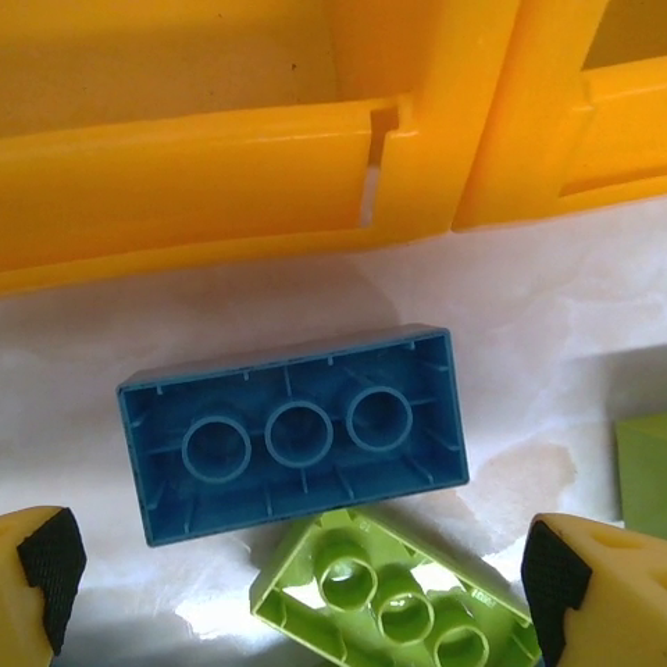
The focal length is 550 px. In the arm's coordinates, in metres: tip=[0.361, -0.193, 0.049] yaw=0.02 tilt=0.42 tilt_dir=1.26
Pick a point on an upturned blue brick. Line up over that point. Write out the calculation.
Upturned blue brick: at (292, 434)
Spot straight below the gripper: (292, 512)
Error right in the picture ~ 0.000 m
Error up in the picture ~ 0.014 m
Picture right, in the arm's axes = (cos(yaw), sin(yaw)) = (cos(0.02), sin(0.02)) = (1.000, 0.020)
Picture up, in the arm's axes = (-sin(yaw), cos(yaw)) = (-0.020, 1.000)
Move = error right * picture right + error up * picture up = 0.000 * (1.000, 0.020) + 0.014 * (-0.020, 1.000) = (0.000, 0.014) m
Target = tip + move = (0.361, -0.193) + (0.000, 0.014) = (0.361, -0.179) m
Distance to move = sqrt(0.000**2 + 0.014**2) = 0.014 m
Lined up before moving (within 0.02 m)? 0.014 < 0.02, so yes
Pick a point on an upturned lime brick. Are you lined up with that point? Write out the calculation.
Upturned lime brick: at (396, 591)
Spot straight below the gripper: (292, 512)
Error right in the picture ~ 0.025 m
Error up in the picture ~ -0.023 m
Picture right, in the arm's axes = (cos(yaw), sin(yaw)) = (cos(0.02), sin(0.02)) = (1.000, 0.020)
Picture up, in the arm's axes = (-sin(yaw), cos(yaw)) = (-0.020, 1.000)
Move = error right * picture right + error up * picture up = 0.025 * (1.000, 0.020) + (-0.023) * (-0.020, 1.000) = (0.025, -0.022) m
Target = tip + move = (0.361, -0.193) + (0.025, -0.022) = (0.386, -0.215) m
Distance to move = sqrt(0.025**2 + (-0.022)**2) = 0.033 m
Lined up (within 0.02 m)? 0.033 >= 0.02, so no
